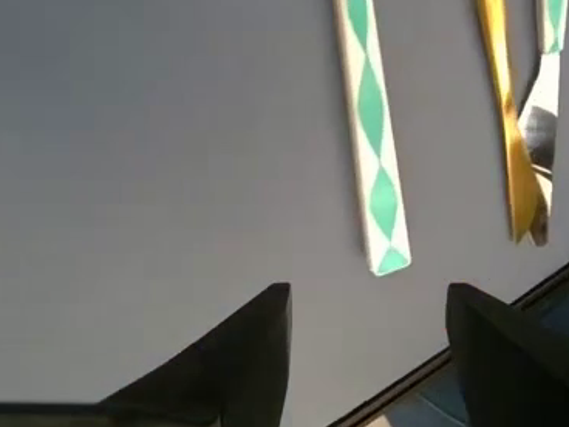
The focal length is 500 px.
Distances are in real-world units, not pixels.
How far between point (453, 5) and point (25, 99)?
0.391ft

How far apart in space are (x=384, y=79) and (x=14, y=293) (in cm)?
12.6

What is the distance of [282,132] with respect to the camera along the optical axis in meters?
0.15

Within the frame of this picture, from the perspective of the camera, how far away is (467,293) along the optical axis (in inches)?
3.79

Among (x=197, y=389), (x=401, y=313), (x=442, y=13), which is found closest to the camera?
(x=197, y=389)

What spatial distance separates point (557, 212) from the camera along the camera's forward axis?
246 millimetres

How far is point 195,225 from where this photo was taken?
6.29 inches

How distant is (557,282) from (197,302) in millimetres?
216

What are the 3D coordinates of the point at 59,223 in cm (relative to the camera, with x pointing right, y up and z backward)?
(-6.1, -0.3, -14.1)

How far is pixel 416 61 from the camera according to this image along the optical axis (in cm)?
15.4

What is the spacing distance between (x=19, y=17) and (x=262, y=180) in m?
0.08

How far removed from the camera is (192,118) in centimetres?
13.7

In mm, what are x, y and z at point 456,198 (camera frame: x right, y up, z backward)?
(72, 6, -206)

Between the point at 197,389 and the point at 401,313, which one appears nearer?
the point at 197,389

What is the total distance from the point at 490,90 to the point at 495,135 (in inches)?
0.88

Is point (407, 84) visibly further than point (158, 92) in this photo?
Yes

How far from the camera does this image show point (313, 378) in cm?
24.5

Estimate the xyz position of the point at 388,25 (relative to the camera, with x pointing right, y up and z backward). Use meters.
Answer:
(0.030, 0.054, -0.143)

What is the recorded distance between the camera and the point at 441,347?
0.29 metres

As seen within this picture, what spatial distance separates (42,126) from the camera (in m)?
0.12

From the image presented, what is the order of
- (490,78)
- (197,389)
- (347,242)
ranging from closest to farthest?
(197,389), (490,78), (347,242)

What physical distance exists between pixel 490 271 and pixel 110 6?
0.22 m

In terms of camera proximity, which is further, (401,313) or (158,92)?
(401,313)
